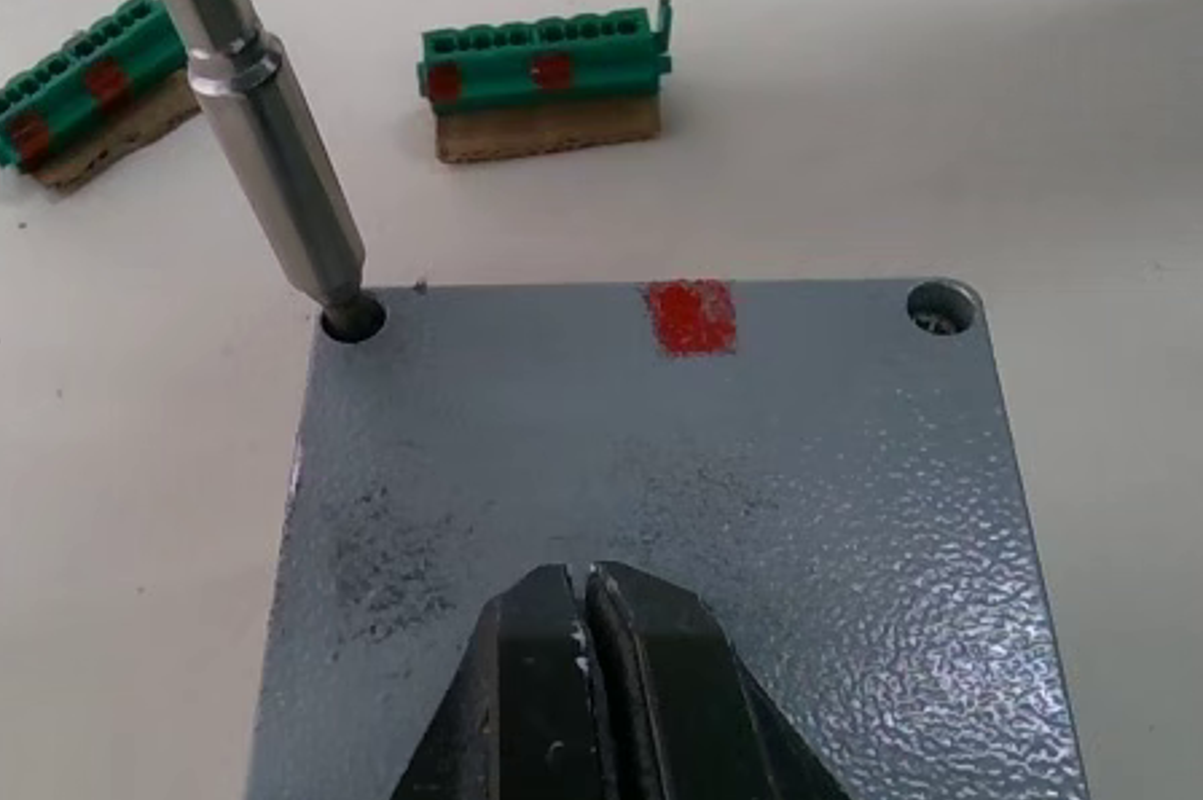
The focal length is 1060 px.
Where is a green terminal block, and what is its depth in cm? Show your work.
Location: (111, 63)
Endpoints: (58, 52), (102, 119)
Size in pixels = sqrt((102 - 58)^2 + (119 - 52)^2) = 80 px
Actual size ≈ 1.4 cm
Depth = focal length * actual size / size in pixels = 1060 * 1.4 / 80 = 18.6 cm
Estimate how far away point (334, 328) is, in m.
0.116
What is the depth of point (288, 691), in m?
0.097
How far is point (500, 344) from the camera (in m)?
0.114
